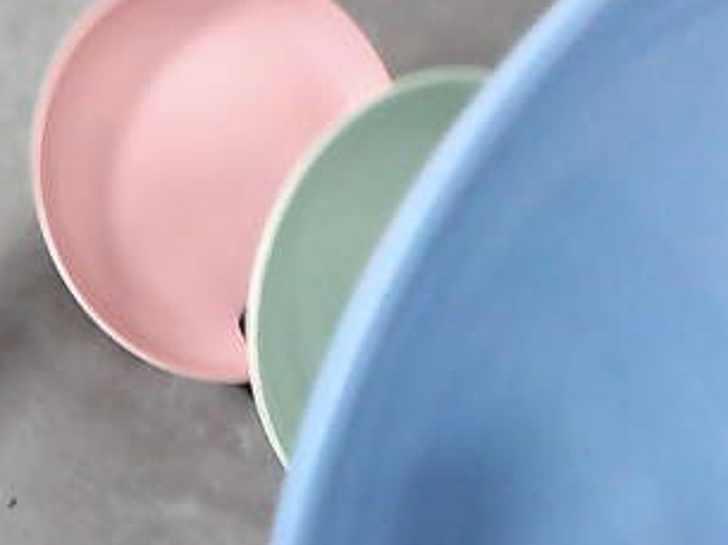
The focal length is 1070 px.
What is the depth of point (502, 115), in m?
0.11
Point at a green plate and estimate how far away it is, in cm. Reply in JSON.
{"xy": [344, 192], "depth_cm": 43.8}
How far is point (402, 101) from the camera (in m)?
0.42
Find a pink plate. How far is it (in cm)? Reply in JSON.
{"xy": [206, 70], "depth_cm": 53.3}
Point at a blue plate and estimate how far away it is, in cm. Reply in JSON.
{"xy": [652, 472], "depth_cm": 16.5}
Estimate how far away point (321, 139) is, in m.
0.41
